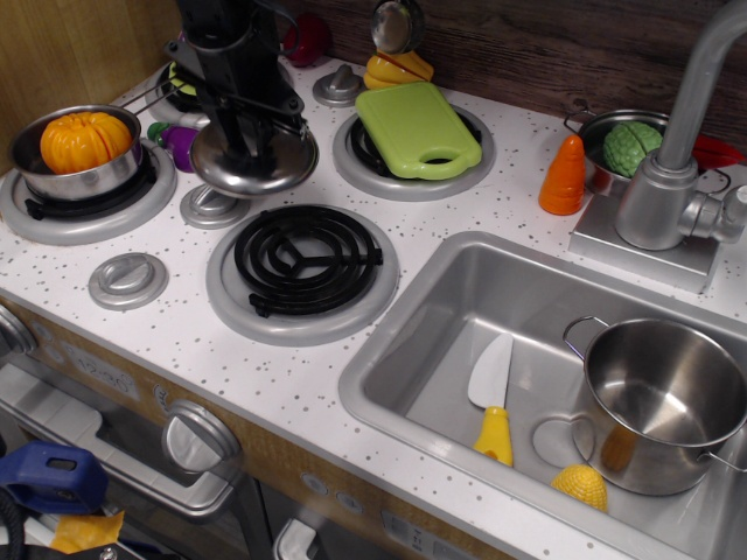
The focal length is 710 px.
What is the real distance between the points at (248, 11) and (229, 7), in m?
0.013
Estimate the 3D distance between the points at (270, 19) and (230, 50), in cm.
4.2
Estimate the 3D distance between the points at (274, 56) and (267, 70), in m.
0.010
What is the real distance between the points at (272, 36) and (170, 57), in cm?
6.9
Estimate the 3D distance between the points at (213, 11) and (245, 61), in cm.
4.3
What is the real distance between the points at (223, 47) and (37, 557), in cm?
26.7
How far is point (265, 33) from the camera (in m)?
0.420
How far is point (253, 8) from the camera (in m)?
0.386
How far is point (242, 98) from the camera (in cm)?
43.0
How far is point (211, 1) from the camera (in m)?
0.368
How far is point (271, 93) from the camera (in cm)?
43.1
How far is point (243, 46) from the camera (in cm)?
39.4
